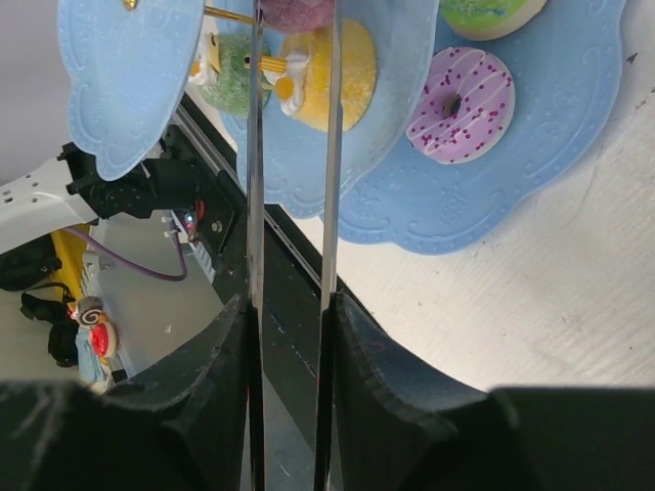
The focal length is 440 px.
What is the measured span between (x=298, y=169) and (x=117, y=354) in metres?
0.733

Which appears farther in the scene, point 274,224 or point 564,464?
point 274,224

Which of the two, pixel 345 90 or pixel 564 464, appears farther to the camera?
pixel 345 90

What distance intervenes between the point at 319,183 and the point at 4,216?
1.197 ft

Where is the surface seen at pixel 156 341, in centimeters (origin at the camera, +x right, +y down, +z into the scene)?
(-27.5, 15.3, 68.8)

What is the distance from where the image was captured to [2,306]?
2.484 m

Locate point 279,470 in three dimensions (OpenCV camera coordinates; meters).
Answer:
(-0.052, 0.244, 0.473)

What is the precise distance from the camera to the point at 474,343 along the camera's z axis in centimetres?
30.4

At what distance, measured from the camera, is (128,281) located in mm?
759

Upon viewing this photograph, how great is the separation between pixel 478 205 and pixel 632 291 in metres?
0.093

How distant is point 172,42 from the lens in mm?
152

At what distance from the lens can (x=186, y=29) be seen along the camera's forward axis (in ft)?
0.468

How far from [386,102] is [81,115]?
14.1cm

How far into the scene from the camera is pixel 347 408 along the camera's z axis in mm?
97

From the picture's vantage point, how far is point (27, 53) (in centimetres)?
60.5

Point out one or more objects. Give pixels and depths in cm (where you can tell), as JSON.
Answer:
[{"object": "purple sprinkled donut", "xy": [461, 102], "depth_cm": 26.6}, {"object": "mauve donut", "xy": [297, 12]}, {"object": "yellow donut", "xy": [351, 63], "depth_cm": 20.2}]

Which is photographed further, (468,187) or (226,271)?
(226,271)

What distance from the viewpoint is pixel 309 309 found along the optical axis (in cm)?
42.2
